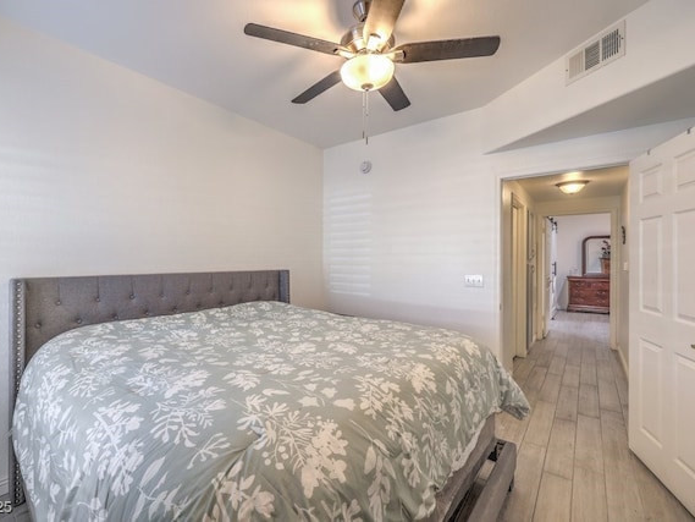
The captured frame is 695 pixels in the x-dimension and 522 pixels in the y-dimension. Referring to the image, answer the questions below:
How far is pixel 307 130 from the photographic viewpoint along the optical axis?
3.36 metres

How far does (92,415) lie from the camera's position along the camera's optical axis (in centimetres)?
97

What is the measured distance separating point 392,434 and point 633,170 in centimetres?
250

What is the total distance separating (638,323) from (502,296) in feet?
3.17

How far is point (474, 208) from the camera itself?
3024 millimetres

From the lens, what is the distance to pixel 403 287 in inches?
134

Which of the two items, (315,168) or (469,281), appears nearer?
(469,281)

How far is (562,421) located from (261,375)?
272 cm

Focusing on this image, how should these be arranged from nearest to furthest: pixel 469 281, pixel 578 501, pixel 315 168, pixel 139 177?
pixel 578 501 → pixel 139 177 → pixel 469 281 → pixel 315 168

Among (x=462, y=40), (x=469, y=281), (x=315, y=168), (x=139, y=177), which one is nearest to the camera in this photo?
(x=462, y=40)

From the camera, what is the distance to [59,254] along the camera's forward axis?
1.95 metres

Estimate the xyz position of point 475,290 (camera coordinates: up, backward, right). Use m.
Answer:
(-0.27, -3.01, 1.15)

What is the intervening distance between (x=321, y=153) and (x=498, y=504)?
3.54 meters

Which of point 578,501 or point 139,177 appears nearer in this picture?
point 578,501

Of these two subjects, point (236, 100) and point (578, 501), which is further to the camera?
point (236, 100)

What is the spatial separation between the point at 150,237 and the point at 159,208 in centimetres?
23

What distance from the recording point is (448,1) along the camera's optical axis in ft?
5.57

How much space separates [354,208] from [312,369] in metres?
2.63

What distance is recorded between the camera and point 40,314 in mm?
1797

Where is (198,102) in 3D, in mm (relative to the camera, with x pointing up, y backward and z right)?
(1313, -2650, -1237)

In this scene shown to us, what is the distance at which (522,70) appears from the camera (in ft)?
7.69

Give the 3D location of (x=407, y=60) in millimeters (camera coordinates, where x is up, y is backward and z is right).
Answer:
(1017, -1676, 300)

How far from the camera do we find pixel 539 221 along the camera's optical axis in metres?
5.75
